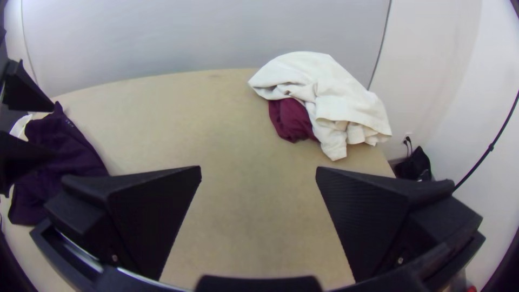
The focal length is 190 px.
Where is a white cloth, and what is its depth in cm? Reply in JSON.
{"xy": [303, 76], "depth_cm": 31.7}
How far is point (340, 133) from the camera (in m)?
0.258
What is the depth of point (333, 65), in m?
0.329
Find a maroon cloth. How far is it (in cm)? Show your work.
Position in the image: (287, 111)
Endpoints: (274, 127), (307, 115)
Span in the image = √((307 − 274)² + (127 − 115)²) = 35 px
Physical span ≈ 5.9 cm
Depth = focal length × physical span / span in the image = 190 × 5.9 / 35 = 32.0 cm
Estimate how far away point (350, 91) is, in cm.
27.4
